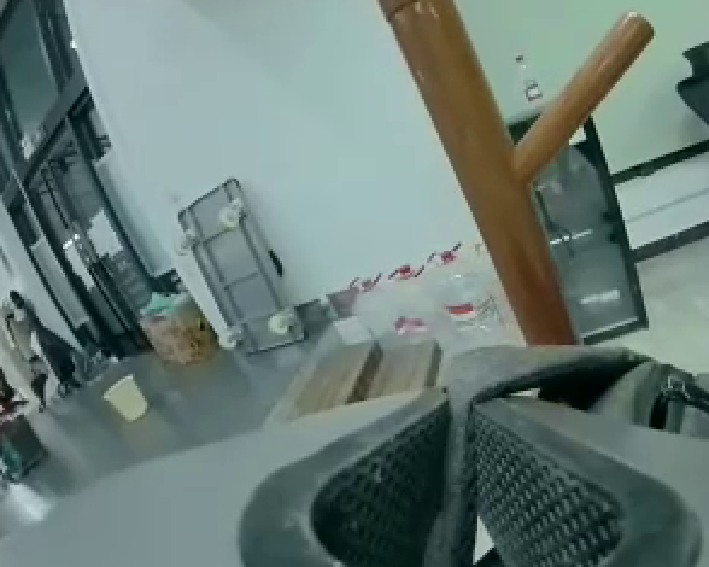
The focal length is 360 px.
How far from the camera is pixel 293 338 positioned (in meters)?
2.414

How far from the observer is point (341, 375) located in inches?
78.92

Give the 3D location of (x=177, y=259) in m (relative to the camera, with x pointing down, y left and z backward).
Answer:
(-0.148, 1.313, -2.707)

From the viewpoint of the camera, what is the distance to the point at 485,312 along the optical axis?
1.859 meters

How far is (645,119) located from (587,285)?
3.453ft

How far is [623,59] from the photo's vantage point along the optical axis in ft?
0.336

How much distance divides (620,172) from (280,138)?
194.4 centimetres

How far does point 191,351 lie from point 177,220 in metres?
1.055

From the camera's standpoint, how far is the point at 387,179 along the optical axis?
1889 mm

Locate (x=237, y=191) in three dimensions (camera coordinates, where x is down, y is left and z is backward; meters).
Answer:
(-0.546, 0.739, -2.252)

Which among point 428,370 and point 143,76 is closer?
point 428,370

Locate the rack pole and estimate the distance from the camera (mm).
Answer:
(420, 39), 131 mm

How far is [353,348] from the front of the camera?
2200 mm

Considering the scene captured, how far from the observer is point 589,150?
1.030m

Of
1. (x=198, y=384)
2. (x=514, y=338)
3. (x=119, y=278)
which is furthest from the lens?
(x=119, y=278)

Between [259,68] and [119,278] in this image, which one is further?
[119,278]

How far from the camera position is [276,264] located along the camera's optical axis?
2.411m

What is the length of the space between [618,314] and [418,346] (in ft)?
3.564

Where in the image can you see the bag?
(661, 394)
